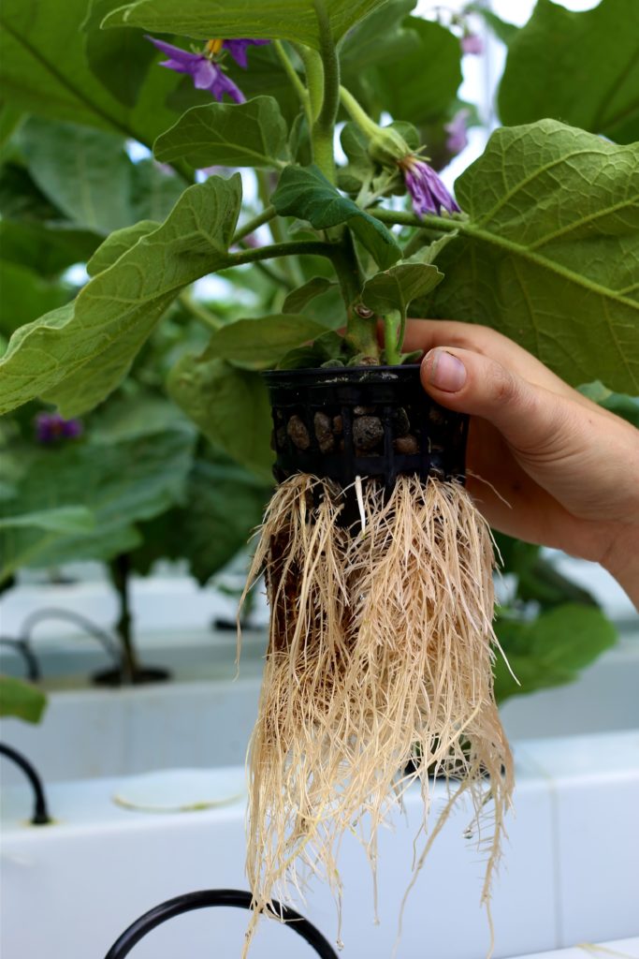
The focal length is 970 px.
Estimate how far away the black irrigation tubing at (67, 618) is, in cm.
104.9
